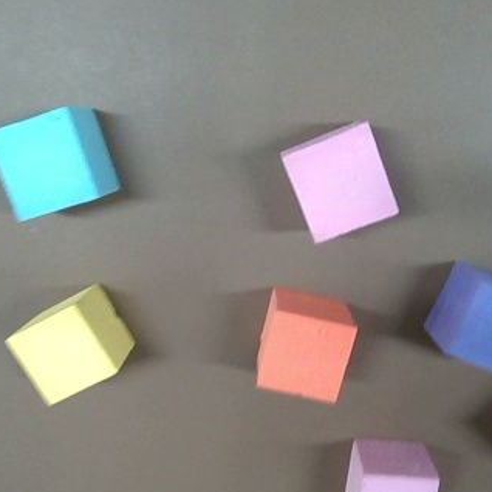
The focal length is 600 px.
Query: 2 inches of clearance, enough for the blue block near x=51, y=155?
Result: nope
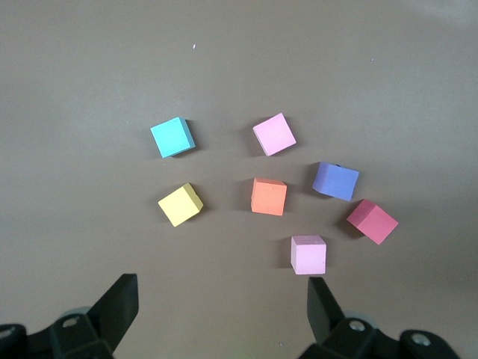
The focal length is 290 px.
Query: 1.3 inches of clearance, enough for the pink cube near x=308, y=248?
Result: nope
